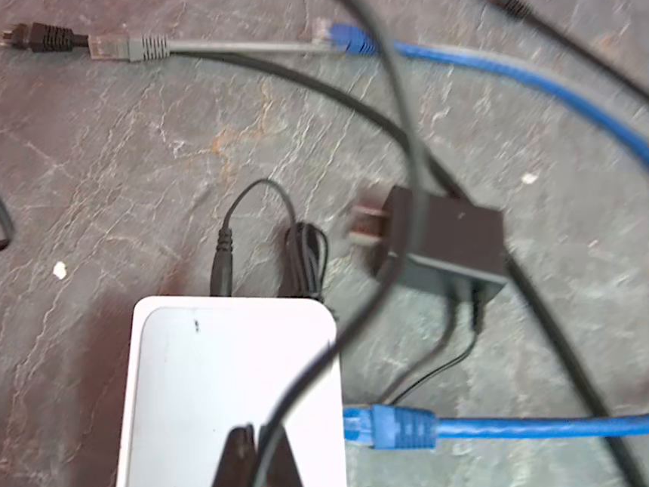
Input: what is distance between the surface at column 515, row 435 and the blue plug at column 387, row 428
[A] 46 mm
[B] 19 mm
[C] 29 mm
Output: A
Input: I'm checking: the blue plug at column 387, row 428 further than 80 mm from the camera?
[A] No
[B] Yes
Output: B
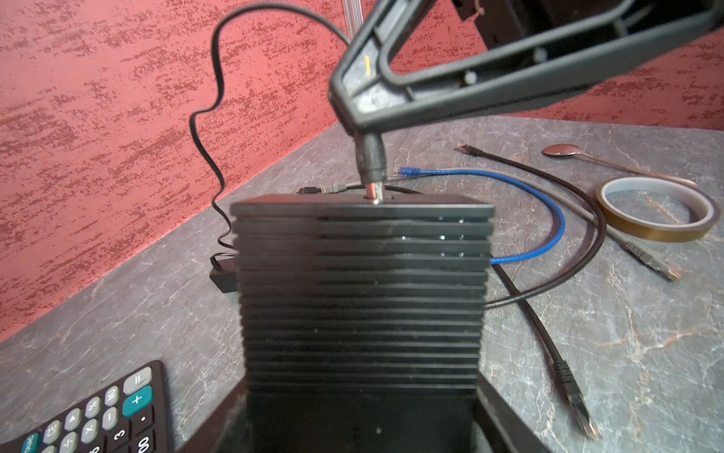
Input: what is distance between the surface at column 459, row 291 and the surface at column 182, row 22
[A] 572 mm
[B] 297 mm
[C] 80 mm
[D] 154 mm
Output: A
Input: I'm checking: the spoon at column 560, row 149 further than 160 mm from the camera?
[A] Yes
[B] No
Output: A
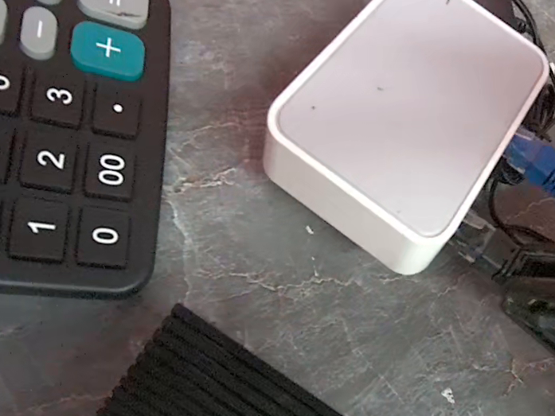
Input: what is distance between the surface at column 388, row 398 and the switch at column 407, row 112
[A] 96 mm
[B] 137 mm
Output: A
Input: I'm checking: the switch at column 407, row 112 further than 100 mm from the camera?
[A] No
[B] Yes
Output: B
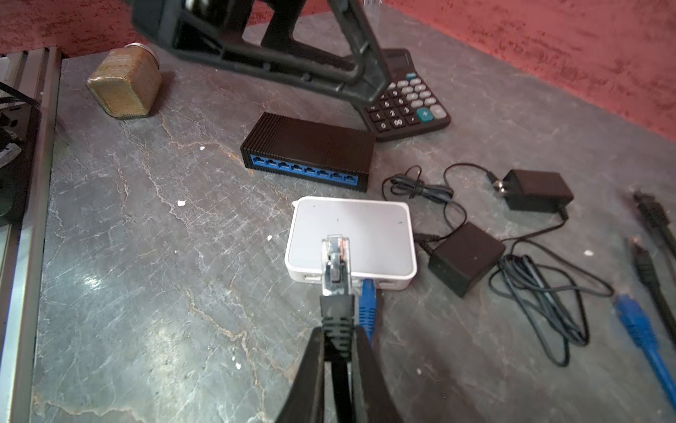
Input: what is distance between the surface at column 433, row 344 and the plug at column 335, row 256
[A] 239 mm
[B] 72 mm
[C] 131 mm
[D] 39 mm
Output: C
Input: I'm checking: the plug at column 335, row 256 further than 64 mm from the camera?
[A] Yes
[B] No
Output: A
